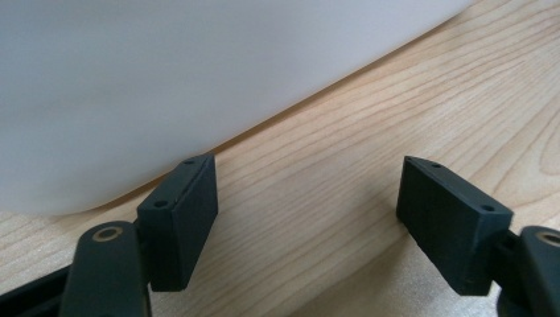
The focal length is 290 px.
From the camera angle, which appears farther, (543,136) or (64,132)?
(543,136)

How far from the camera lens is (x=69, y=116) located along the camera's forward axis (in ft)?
0.231

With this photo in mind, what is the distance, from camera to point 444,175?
2.87 inches

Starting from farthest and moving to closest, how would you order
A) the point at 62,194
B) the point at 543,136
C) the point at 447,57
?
the point at 447,57 → the point at 543,136 → the point at 62,194

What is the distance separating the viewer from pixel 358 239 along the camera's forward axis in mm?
99

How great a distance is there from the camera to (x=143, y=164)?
9.5cm

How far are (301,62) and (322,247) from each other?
6.5 centimetres

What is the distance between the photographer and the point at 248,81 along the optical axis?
0.093m

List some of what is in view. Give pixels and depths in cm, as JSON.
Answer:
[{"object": "bin wall", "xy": [197, 79], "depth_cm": 8.2}]

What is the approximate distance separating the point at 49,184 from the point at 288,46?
8.2 centimetres

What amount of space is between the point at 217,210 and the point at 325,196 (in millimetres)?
40

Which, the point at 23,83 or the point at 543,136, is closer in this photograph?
the point at 23,83

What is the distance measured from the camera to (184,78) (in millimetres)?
79

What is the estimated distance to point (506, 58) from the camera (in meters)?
0.144

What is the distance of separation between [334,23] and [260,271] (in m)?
0.086

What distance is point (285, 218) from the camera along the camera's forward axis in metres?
0.103

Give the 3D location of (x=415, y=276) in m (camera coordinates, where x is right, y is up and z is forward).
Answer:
(0.045, -0.039, 0.093)

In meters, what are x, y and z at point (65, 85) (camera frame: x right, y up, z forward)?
(-0.048, 0.017, 0.064)
